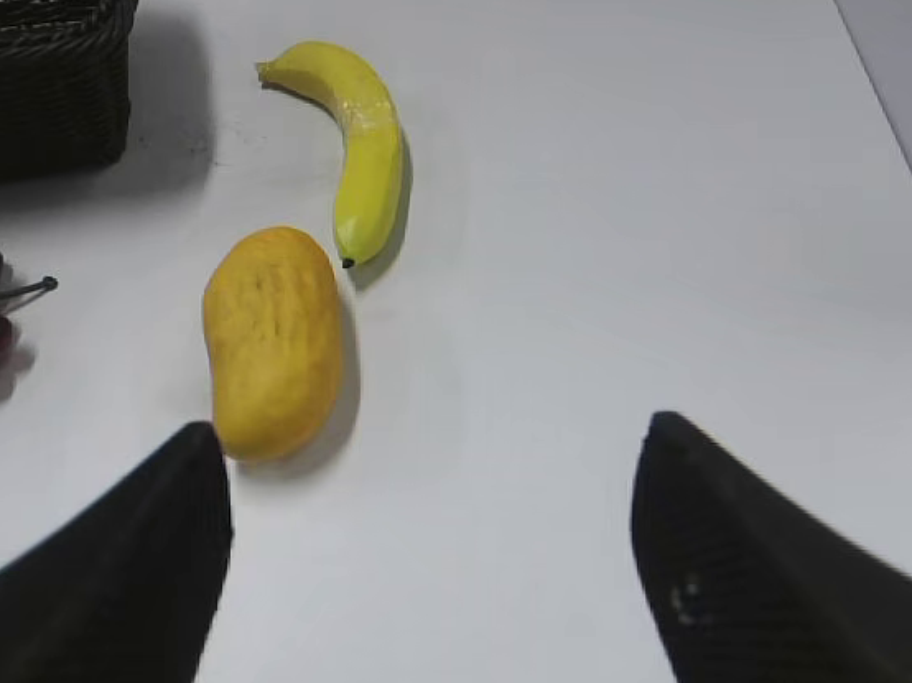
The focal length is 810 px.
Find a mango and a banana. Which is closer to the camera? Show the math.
Mango: at (270, 297), depth ≈ 34.9 cm
Banana: at (318, 71), depth ≈ 48.2 cm
Depths: 34.9 < 48.2
Answer: mango
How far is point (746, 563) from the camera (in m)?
0.085
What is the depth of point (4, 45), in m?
0.369
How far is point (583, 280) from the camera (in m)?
0.424
